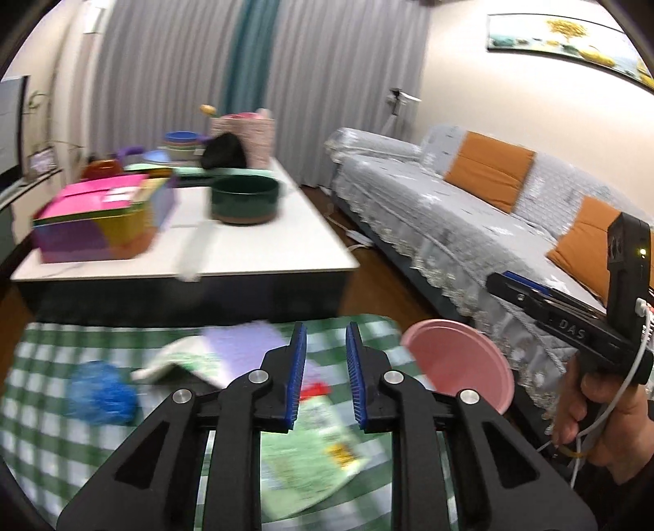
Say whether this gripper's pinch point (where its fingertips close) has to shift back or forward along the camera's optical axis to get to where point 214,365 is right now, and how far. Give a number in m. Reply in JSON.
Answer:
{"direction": "forward", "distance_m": 0.090}

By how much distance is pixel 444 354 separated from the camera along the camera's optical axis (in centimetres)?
51.1

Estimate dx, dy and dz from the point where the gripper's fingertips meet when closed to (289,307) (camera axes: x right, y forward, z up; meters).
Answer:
(-0.053, 0.223, -0.024)

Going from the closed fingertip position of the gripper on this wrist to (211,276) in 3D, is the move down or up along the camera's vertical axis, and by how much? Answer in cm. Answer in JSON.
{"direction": "up", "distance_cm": 2.3}

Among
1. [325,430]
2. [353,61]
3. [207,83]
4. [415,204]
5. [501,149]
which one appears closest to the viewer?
[325,430]

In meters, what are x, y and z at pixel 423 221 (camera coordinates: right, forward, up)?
(0.372, 0.911, 0.175)

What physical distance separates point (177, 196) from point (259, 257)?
0.329 m

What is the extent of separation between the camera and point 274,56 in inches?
56.63

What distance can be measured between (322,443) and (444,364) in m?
0.424

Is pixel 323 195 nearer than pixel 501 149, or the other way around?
pixel 501 149

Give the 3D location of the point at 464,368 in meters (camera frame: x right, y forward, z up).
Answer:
(0.317, 0.485, -0.235)

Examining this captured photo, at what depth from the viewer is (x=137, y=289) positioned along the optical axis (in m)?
0.256

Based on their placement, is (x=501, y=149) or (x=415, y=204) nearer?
(x=415, y=204)

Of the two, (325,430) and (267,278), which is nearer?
(325,430)

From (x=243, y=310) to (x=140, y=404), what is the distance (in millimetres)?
194

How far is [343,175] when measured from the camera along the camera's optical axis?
157.2 centimetres

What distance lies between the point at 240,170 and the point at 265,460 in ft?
2.210

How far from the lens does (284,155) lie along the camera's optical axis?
6.481 ft

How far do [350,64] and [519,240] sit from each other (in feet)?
6.475

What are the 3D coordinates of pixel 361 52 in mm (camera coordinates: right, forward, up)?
(300, 1593, 1866)

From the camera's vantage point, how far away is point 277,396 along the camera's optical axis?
7.2 centimetres

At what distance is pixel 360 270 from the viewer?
3.759 ft

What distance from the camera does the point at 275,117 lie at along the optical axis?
1760mm

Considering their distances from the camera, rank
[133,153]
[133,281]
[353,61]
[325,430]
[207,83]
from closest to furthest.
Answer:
[325,430] → [133,281] → [133,153] → [207,83] → [353,61]

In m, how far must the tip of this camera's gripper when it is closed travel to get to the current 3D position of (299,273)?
0.200

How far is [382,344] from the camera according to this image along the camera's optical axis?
367 mm

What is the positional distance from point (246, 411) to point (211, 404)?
17 mm
